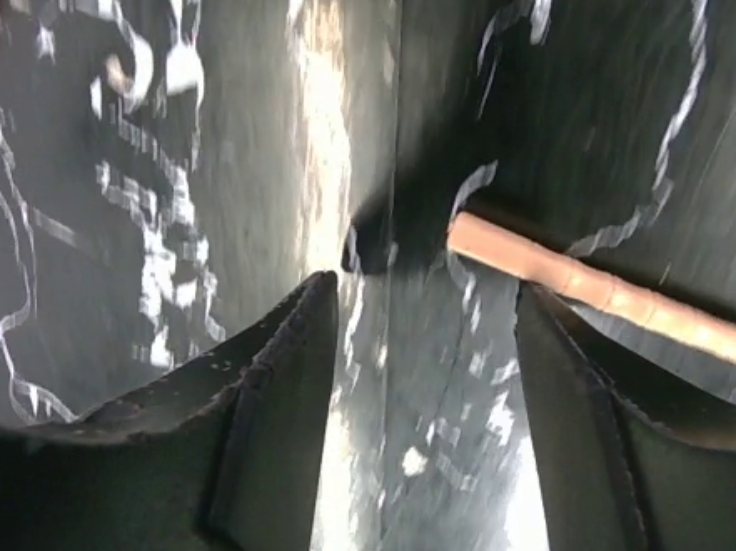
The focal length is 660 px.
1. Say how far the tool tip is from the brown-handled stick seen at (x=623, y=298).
4.5 cm
